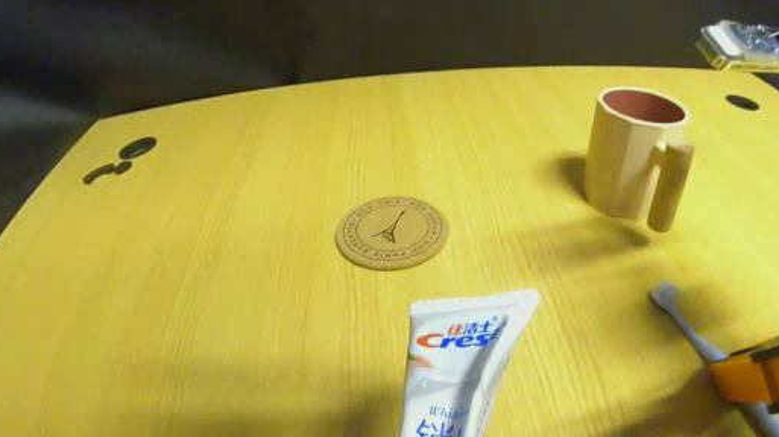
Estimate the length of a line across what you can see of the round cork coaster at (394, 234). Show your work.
True span ~ 9.0 cm
Edge pixels: (336, 233), (447, 233)
Span in the image = 447 - 336 = 111 px
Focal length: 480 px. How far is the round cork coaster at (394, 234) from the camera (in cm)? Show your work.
Distance = focal length * true span / span in the image = 480 * 9.0 / 111 = 38.9 cm
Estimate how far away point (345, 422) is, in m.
0.257
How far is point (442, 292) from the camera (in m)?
0.335
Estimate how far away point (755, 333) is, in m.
0.267
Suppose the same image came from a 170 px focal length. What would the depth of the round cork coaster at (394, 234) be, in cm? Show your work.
Distance = focal length * true span / span in the image = 170 * 9.0 / 111 = 13.8 cm
